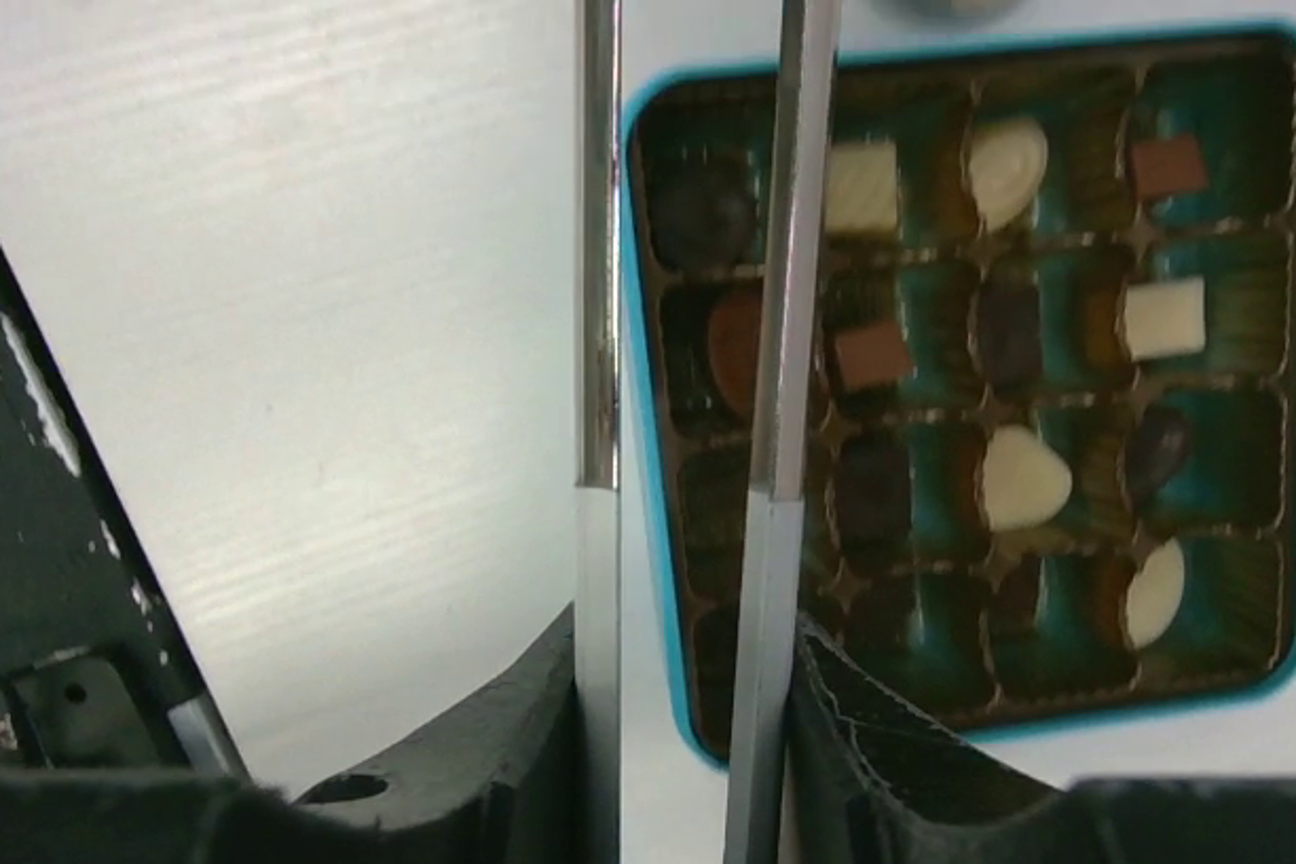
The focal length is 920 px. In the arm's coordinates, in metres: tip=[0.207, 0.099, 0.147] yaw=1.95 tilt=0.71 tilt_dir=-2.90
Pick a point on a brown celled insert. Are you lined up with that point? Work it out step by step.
Brown celled insert: pixel (1081, 326)
Going straight down, the gripper lands at: (646, 515)
Gap right in the picture ≈ 0.122 m
Gap up in the picture ≈ 0.048 m
Picture right, in the arm's axes = (cos(yaw), sin(yaw)) = (cos(1.95), sin(1.95)) = (-0.370, 0.929)
Picture up, in the arm's axes = (-sin(yaw), cos(yaw)) = (-0.929, -0.370)
Move = gap right × picture right + gap up × picture up = 0.122 × (-0.370, 0.929) + 0.048 × (-0.929, -0.370) = (-0.090, 0.096) m
New position = tip + move = (0.207, 0.099) + (-0.090, 0.096) = (0.117, 0.195) m
Length of the move = √((-0.090)² + 0.096²) = 0.132 m
Lined up (within 0.02 m)? 0.132 ≥ 0.02, so no
